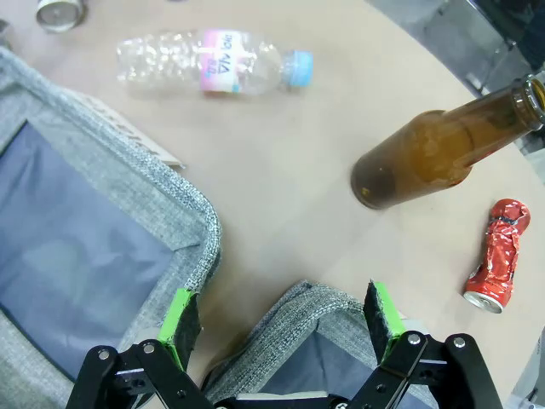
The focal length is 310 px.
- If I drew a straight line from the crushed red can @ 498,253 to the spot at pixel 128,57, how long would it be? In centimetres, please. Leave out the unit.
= 41
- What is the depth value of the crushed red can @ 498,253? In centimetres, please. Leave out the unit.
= 27
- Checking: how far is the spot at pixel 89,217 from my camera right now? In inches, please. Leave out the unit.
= 9
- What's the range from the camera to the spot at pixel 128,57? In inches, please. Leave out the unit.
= 9
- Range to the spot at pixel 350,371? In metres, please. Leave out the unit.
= 0.25
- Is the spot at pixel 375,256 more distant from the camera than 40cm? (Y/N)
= N
